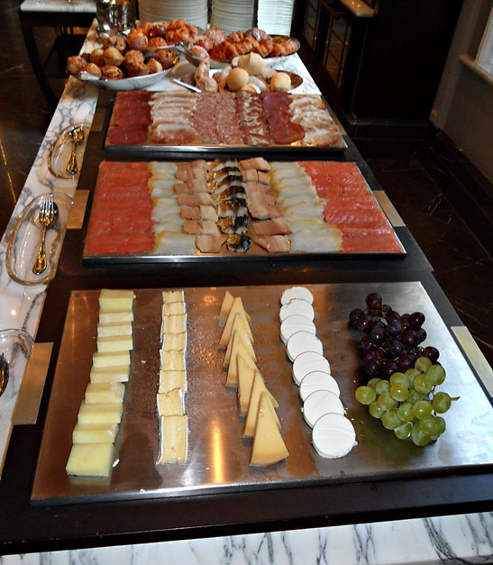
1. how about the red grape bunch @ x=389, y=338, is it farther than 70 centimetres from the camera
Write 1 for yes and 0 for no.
1
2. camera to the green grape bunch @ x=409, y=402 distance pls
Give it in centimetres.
I'd say 98.4 centimetres.
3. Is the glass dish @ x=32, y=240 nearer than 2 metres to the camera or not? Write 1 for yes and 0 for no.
1
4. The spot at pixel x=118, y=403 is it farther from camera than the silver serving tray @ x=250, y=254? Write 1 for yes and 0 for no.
0
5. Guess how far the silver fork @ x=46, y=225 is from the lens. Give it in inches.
Depth: 51.1 inches.
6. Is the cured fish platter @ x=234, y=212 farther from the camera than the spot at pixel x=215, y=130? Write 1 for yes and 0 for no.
0
